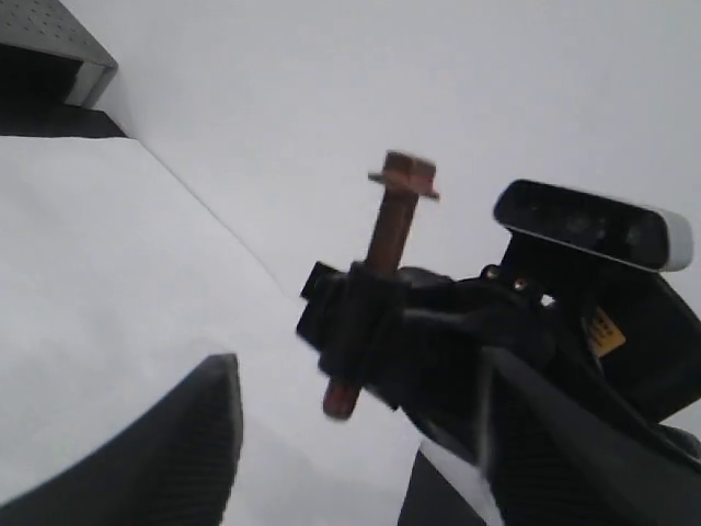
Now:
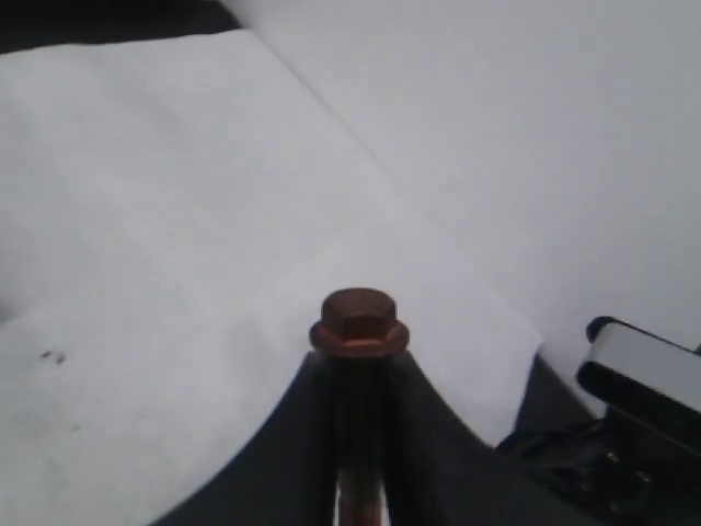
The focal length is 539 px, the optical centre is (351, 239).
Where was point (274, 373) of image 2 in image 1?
hidden
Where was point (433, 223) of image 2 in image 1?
hidden
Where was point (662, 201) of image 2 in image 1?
hidden
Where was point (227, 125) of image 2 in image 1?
[104, 220]
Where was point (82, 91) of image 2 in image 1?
out of view
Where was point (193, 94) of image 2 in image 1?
[71, 189]
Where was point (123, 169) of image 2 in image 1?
out of view
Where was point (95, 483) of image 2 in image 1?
out of view
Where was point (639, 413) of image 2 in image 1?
on the gripper
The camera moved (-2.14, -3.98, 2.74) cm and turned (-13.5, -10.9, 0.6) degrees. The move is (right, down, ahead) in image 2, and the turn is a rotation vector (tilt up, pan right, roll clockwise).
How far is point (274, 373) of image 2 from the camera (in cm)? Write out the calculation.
Match in image 1: hidden, so can't triangulate
Depth ≈ 45.2 cm
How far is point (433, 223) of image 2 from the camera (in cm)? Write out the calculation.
Match in image 1: hidden, so can't triangulate
Depth ≈ 67.0 cm
